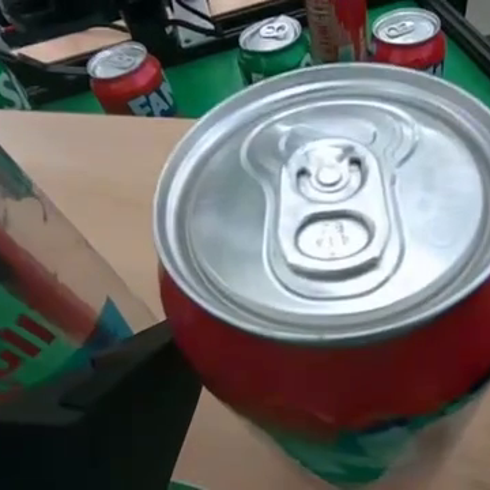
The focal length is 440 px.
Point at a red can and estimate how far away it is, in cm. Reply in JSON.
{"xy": [347, 240], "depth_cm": 6.1}
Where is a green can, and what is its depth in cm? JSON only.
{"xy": [274, 42], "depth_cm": 36.3}
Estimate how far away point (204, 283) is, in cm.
6.4
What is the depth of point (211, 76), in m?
0.57
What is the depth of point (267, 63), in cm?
36.3
